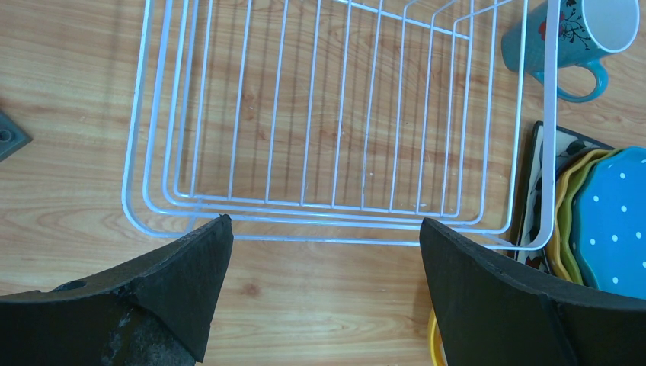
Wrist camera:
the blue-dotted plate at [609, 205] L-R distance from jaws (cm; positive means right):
31
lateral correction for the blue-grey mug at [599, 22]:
right
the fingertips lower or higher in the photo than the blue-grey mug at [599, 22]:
lower
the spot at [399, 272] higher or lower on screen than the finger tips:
lower
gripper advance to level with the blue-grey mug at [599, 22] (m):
0.26
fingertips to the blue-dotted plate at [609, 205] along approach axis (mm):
133
